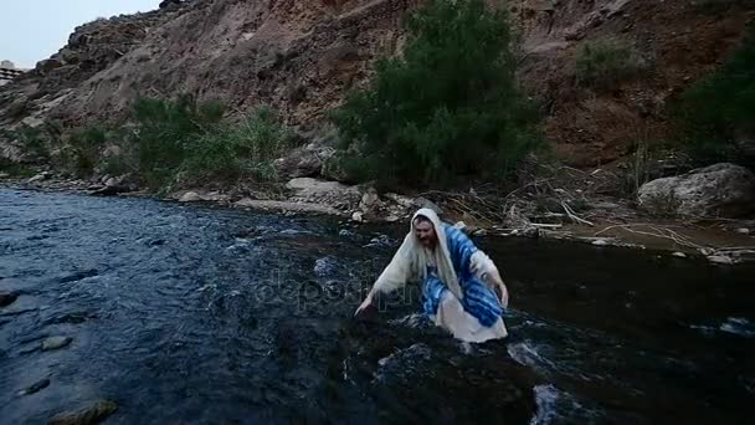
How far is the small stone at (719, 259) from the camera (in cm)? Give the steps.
Edge pixels: (706, 258), (735, 260)
True size ≈ 34.4 cm
Size in the image = √((735 − 706)² + (260 − 258)²) = 29 px
Focal length ≈ 460 px
Depth = focal length × true size ÷ size in the image = 460 × 34.4 ÷ 29 = 545.7 cm
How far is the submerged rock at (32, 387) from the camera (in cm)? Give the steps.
Edge pixels: (18, 395), (50, 379)
True size ≈ 21.3 cm
Size in the image = √((50 − 18)² + (395 − 379)²) = 36 px
Depth = focal length × true size ÷ size in the image = 460 × 21.3 ÷ 36 = 272.2 cm
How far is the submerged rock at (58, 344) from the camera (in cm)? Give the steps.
Edge pixels: (40, 345), (72, 339)
True size ≈ 24.0 cm
Size in the image = √((72 − 40)² + (345 − 339)²) = 33 px
Depth = focal length × true size ÷ size in the image = 460 × 24.0 ÷ 33 = 334.5 cm
